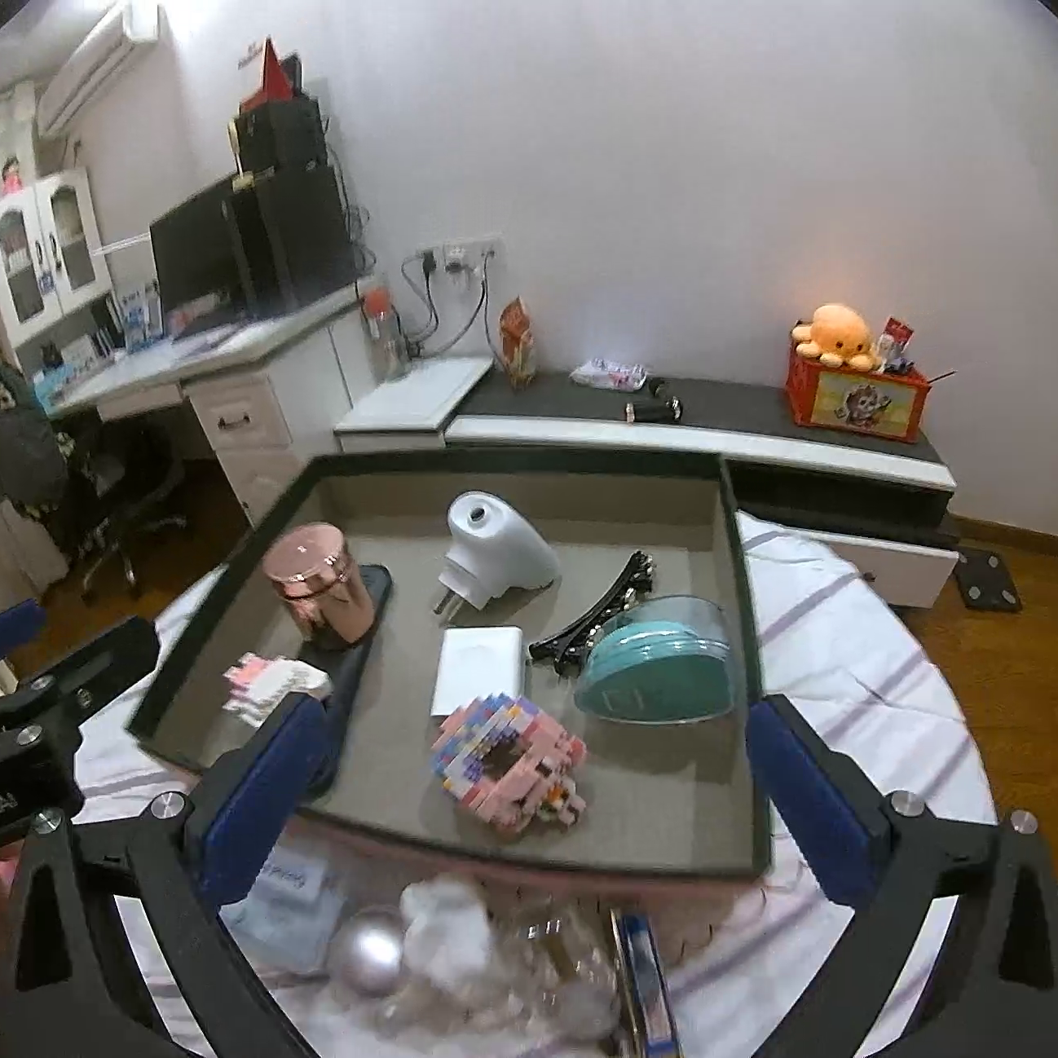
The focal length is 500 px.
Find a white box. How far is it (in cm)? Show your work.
Pixel: (478, 668)
Opposite edges: (437, 672), (525, 670)
Span in the image = sqrt((525 - 437)^2 + (672 - 670)^2) = 88 px
Physical span ≈ 4.2 cm
Depth = focal length * physical span / span in the image = 500 * 4.2 / 88 = 23.9 cm
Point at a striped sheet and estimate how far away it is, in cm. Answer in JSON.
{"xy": [868, 650], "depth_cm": 23.0}
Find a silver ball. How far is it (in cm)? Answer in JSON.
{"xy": [367, 956], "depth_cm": 12.8}
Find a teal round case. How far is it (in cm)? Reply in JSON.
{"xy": [652, 671], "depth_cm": 19.5}
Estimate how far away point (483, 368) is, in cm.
130.1
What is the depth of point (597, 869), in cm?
13.3
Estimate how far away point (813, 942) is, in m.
0.133
